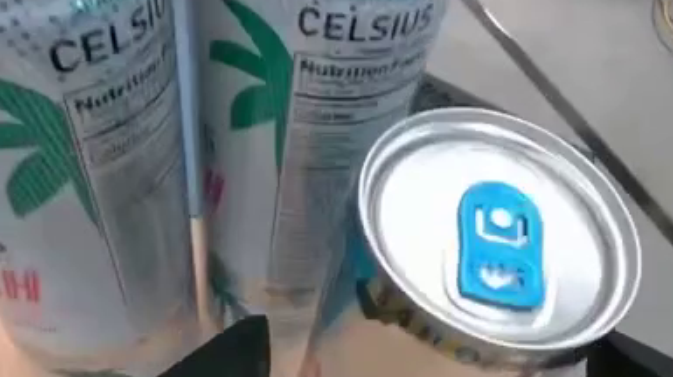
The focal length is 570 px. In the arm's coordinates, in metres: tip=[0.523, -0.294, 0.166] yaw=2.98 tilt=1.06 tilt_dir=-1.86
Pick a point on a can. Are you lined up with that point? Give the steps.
Can: pixel (465, 327)
Spot straight below the gripper: (437, 354)
Offset right in the picture ~ -0.003 m
Offset up in the picture ~ -0.008 m, ignoring height (the point only appears above the landing spot because of the viewpoint)
Picture right, in the arm's axes = (cos(yaw), sin(yaw)) = (cos(2.98), sin(2.98)) = (-0.987, 0.161)
Picture up, in the arm's axes = (-sin(yaw), cos(yaw)) = (-0.161, -0.987)
Move = offset right * picture right + offset up * picture up = -0.003 * (-0.987, 0.161) + (-0.008) * (-0.161, -0.987) = (0.004, 0.007) m
Target = tip + move = (0.523, -0.294) + (0.004, 0.007) = (0.527, -0.287) m
Distance to move = sqrt(0.004**2 + 0.007**2) = 0.008 m
Lined up (within 0.02 m)? 0.008 < 0.02, so yes
